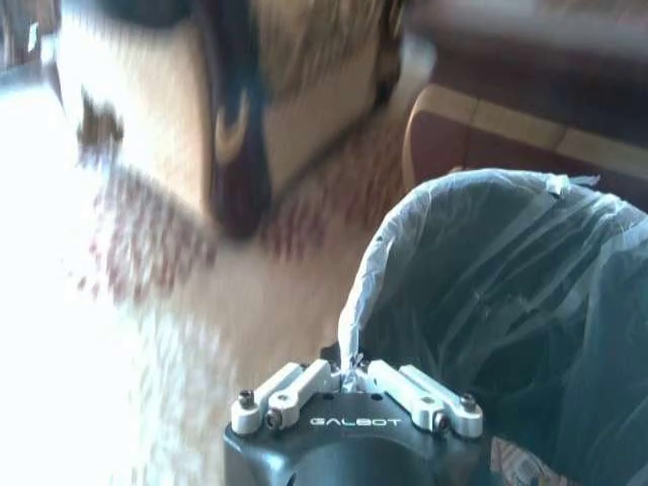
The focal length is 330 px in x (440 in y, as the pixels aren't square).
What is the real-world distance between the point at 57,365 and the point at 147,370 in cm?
16.6

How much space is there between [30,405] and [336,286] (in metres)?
0.630

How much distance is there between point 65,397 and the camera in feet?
2.025

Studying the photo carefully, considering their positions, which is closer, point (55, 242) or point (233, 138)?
point (233, 138)

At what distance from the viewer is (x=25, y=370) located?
0.626 meters

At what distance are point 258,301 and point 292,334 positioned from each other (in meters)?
0.116

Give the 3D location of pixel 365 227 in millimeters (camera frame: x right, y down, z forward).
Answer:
(114, -38, 983)

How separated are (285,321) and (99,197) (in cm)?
61.4

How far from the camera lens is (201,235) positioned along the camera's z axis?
0.892 meters

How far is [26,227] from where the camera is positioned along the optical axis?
2.745 ft

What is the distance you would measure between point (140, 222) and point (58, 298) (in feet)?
0.756

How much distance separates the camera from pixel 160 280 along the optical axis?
2.657 feet

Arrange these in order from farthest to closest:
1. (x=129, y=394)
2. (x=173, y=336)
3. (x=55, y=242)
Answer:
(x=55, y=242) > (x=173, y=336) > (x=129, y=394)

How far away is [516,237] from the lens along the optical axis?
0.858ft

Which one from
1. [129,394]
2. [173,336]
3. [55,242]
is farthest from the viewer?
[55,242]

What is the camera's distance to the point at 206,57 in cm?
61.8

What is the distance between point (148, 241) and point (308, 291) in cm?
43.0

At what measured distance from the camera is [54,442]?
1.862 ft

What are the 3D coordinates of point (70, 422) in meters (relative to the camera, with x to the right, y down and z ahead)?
(-0.466, 0.244, 0.594)

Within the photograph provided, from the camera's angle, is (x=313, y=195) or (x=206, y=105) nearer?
(x=206, y=105)

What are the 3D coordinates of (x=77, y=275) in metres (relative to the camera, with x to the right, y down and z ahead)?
(-0.590, 0.057, 0.775)

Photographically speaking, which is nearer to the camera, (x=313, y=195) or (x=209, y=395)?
(x=209, y=395)

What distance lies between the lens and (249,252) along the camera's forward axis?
0.899 meters
